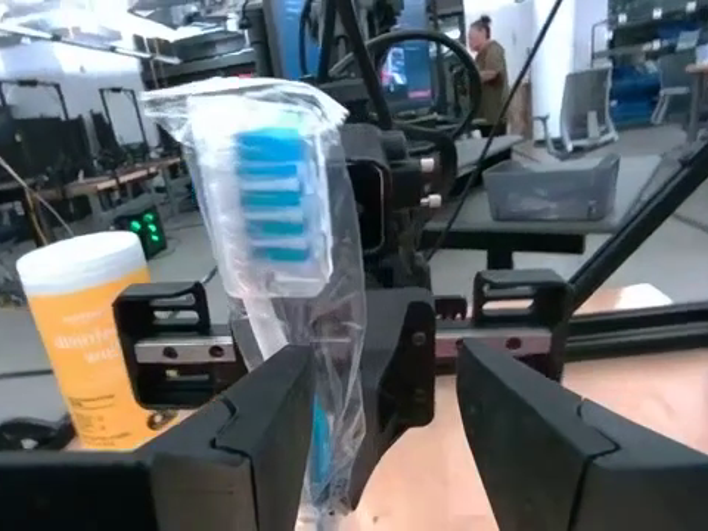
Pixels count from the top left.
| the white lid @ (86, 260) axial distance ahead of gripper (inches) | 11.5 |
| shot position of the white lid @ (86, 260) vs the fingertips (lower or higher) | higher |
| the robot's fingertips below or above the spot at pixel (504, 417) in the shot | above |
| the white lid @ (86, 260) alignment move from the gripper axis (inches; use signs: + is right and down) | [-9.0, 3.0] |
